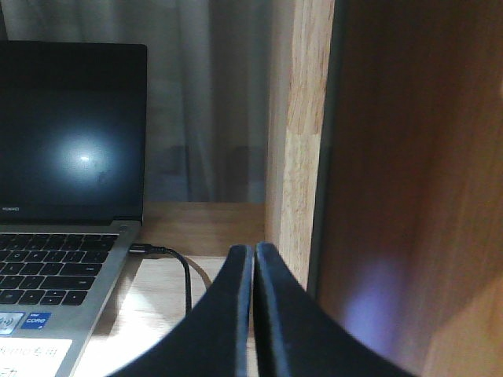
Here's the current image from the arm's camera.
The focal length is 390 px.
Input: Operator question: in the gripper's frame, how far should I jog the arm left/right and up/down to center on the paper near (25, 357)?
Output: Left by 164mm and down by 156mm
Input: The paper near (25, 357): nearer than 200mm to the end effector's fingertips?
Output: No
